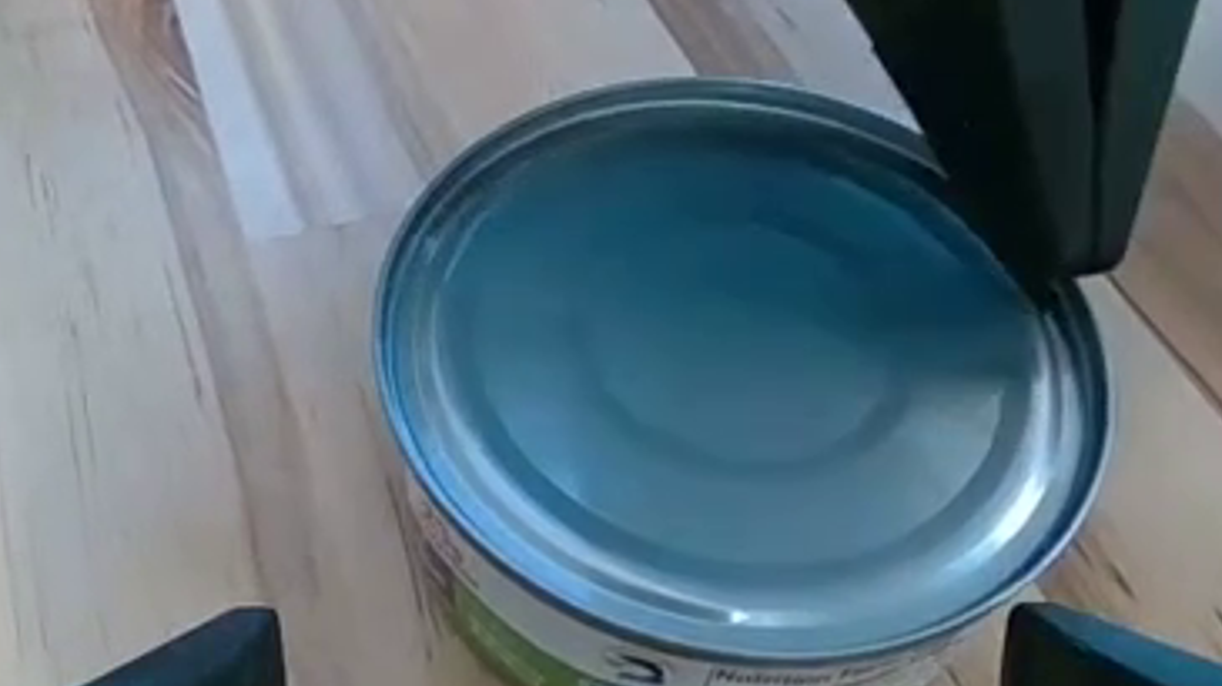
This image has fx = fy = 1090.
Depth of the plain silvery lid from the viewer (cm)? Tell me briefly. 12.1 cm or so.
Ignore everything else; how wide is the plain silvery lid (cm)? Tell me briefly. 7.5 cm
